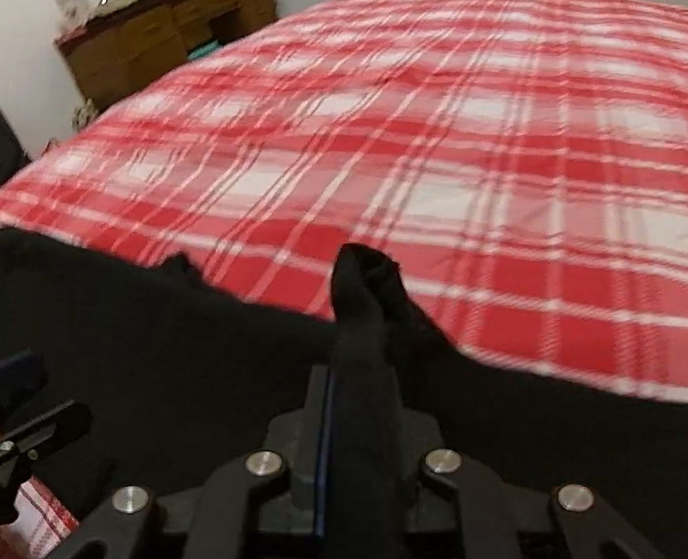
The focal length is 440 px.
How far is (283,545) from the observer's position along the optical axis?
69 mm

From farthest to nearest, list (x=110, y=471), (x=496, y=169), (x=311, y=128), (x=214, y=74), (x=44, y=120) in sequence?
1. (x=44, y=120)
2. (x=214, y=74)
3. (x=311, y=128)
4. (x=496, y=169)
5. (x=110, y=471)

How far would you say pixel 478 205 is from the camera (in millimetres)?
279

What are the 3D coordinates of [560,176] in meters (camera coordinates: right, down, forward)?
(0.160, -0.075, 0.285)

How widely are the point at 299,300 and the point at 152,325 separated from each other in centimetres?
8.9

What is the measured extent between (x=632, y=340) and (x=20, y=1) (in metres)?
2.469

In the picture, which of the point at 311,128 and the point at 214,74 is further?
the point at 214,74

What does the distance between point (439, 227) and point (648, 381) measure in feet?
0.521

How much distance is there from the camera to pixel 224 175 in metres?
0.384

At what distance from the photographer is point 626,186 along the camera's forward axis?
0.260m

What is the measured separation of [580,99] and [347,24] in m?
0.629

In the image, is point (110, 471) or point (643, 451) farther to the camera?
point (110, 471)

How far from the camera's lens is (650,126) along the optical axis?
31.0cm

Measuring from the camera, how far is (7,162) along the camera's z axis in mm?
1379

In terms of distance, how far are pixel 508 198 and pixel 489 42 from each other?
427 mm

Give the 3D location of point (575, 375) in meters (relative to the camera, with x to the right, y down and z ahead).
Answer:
(0.105, 0.044, 0.173)

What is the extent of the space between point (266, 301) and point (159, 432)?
0.098 meters

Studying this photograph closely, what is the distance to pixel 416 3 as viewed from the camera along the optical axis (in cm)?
93.5

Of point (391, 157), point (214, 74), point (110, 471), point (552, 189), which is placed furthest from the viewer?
point (214, 74)

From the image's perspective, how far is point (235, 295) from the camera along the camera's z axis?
0.257 m

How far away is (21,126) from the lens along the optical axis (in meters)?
1.561

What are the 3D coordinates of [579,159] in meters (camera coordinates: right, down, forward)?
(0.186, -0.094, 0.296)

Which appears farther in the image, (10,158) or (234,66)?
(10,158)
